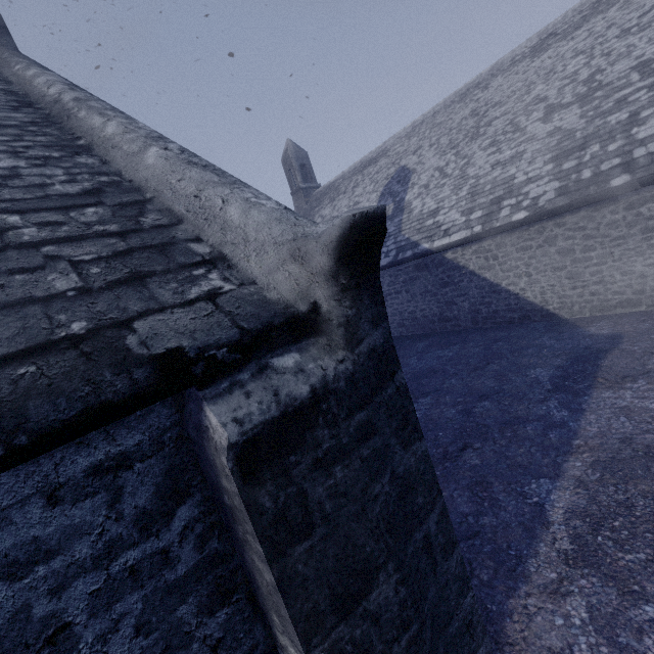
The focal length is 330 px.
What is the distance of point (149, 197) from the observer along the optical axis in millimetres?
2621

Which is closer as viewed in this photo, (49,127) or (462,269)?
(49,127)

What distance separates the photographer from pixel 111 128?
126 inches

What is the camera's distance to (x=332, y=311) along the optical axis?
1.83 m

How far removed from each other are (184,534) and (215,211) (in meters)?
1.96

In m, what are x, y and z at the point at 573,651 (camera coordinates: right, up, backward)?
(1.73, -2.27, -2.29)

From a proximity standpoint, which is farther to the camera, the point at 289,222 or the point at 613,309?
the point at 613,309

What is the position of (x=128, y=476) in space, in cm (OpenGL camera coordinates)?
(-88, -66, -145)

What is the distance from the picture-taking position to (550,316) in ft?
29.6

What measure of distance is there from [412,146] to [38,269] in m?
16.8

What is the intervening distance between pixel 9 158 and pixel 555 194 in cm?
1015

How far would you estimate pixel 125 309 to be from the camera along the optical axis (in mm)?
1639

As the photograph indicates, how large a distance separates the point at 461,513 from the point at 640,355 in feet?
15.6

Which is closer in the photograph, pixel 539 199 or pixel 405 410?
pixel 405 410

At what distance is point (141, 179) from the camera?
9.00ft

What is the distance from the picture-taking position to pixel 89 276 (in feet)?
5.85

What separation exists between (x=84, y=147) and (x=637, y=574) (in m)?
6.14

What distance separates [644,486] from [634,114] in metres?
8.76

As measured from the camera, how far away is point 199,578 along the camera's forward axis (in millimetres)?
1582

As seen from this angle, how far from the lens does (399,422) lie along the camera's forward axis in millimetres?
2043

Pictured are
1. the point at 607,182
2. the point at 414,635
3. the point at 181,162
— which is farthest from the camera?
the point at 607,182

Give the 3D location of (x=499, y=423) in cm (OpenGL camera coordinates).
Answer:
(273, -153, -518)

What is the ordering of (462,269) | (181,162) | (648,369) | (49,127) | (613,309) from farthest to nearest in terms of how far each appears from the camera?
(462,269) → (613,309) → (648,369) → (49,127) → (181,162)
